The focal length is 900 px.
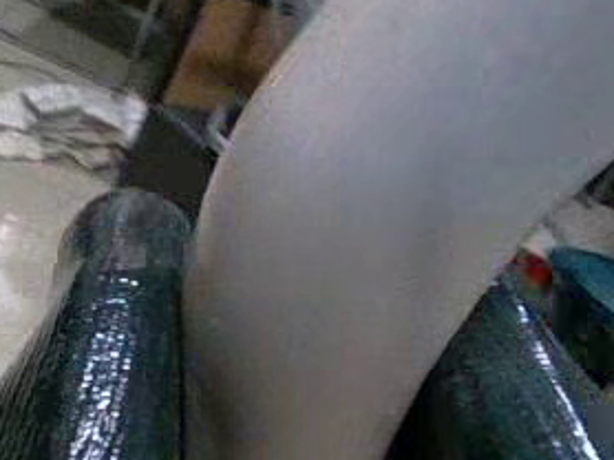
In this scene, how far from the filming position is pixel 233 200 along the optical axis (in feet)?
0.23

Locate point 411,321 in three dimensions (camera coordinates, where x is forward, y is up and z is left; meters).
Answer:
(0.064, -0.006, -0.007)

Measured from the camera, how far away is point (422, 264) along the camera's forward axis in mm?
62

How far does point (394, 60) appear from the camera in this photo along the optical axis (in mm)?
62

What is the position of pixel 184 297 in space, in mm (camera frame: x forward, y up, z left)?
(76, -6, 10)

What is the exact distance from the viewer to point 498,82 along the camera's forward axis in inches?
2.37

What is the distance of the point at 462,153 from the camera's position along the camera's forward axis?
0.06m

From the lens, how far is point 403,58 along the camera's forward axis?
2.43 inches

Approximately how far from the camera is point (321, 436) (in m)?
0.07

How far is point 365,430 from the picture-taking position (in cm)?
6.8

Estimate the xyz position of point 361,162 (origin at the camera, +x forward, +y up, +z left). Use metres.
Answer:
(0.062, 0.005, -0.004)

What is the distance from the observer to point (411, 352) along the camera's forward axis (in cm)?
6.4
